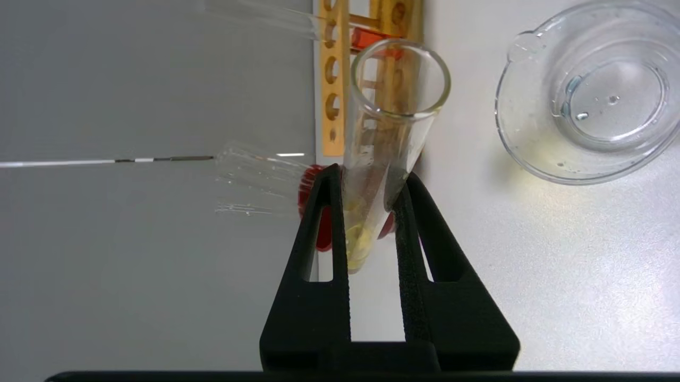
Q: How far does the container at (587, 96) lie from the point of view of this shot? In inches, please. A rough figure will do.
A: approximately 8 inches
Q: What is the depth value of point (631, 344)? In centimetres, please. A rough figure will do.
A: approximately 19 centimetres
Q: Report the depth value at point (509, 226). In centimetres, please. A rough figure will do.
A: approximately 26 centimetres
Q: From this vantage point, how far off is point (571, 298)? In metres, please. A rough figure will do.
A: approximately 0.22 metres
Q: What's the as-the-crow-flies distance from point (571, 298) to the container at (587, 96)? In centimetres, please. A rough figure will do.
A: approximately 13 centimetres
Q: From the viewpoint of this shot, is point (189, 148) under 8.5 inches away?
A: no
